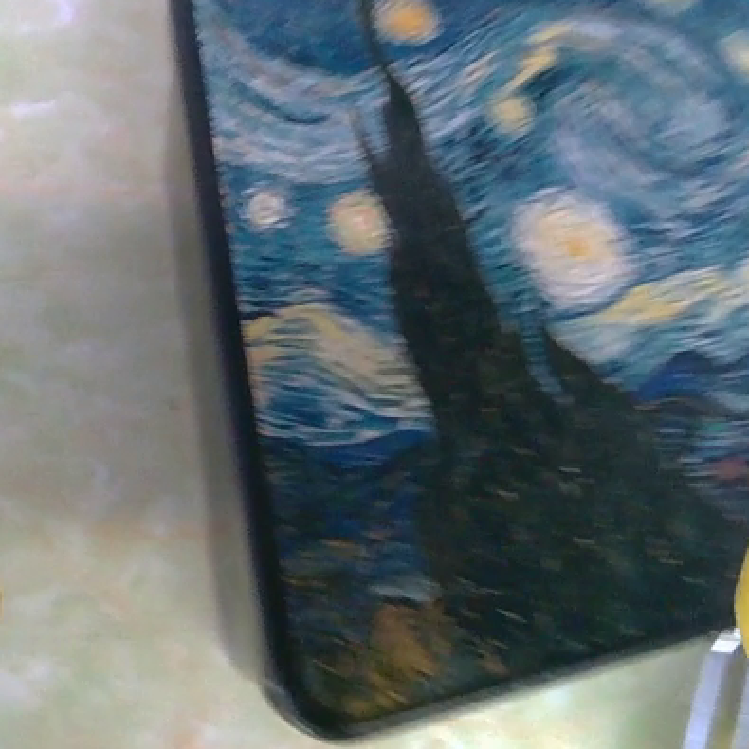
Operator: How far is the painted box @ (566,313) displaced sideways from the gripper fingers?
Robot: Around 4.6 centimetres to the right.
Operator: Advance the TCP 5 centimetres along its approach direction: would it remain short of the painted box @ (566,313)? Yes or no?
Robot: Yes.
